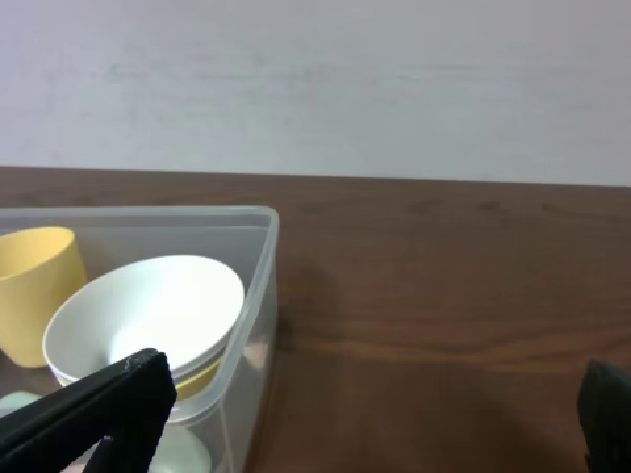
Operator: The yellow cup @ <29, 288> is on the left or the right of the end effector?
Robot: Left
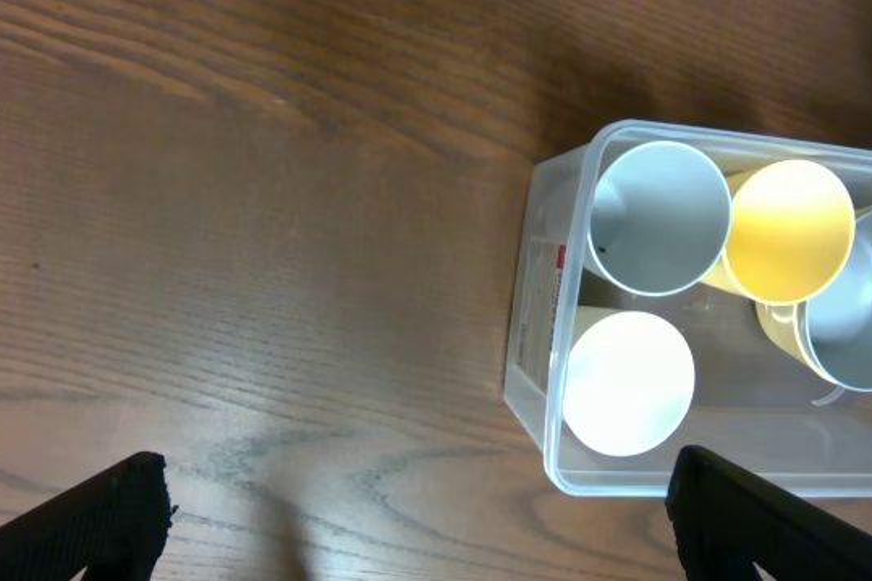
Operator: The yellow cup @ <787, 251> is on the left or the right of the end effector?
Robot: Right
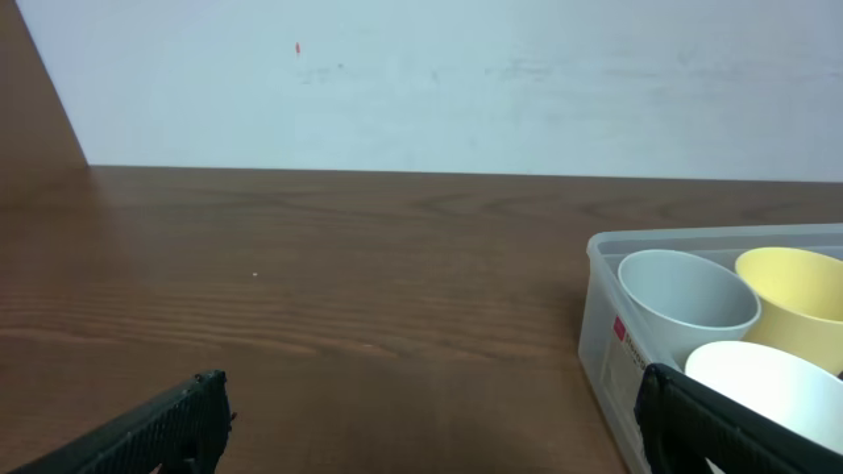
Operator: The yellow cup is on the left or the right of the end effector?
Robot: Right
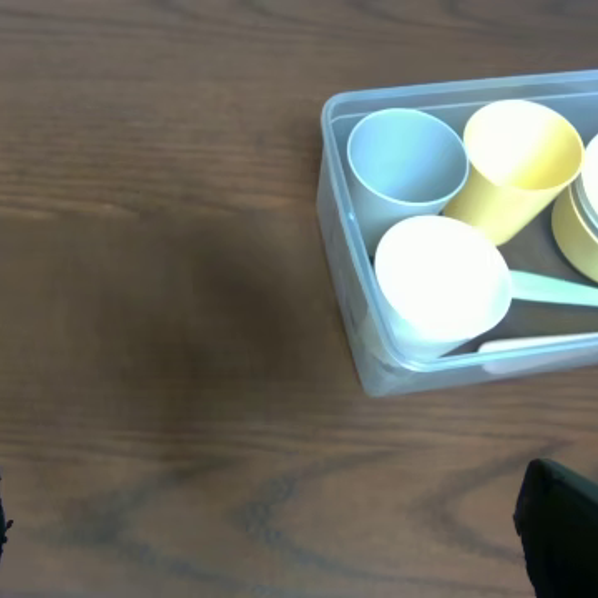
Operator: The yellow cup @ <524, 147> is on the left or the right of the end effector?
Robot: Right
